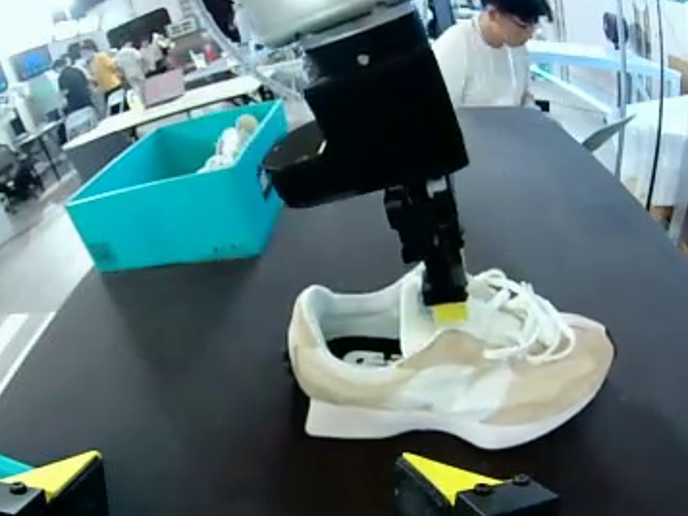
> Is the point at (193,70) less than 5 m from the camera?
yes
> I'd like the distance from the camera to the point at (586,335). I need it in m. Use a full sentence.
The point at (586,335) has a depth from the camera of 0.29 m.
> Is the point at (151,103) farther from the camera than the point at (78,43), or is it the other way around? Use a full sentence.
Of the point at (151,103) and the point at (78,43), the more remote from the camera is the point at (78,43).
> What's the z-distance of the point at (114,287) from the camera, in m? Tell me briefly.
The point at (114,287) is at a depth of 0.56 m.
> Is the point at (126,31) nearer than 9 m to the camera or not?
yes
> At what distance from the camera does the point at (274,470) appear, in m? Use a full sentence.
The z-distance from the camera to the point at (274,470) is 0.30 m.
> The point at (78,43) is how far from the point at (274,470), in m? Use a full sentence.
The Euclidean distance from the point at (274,470) to the point at (78,43) measures 7.50 m.
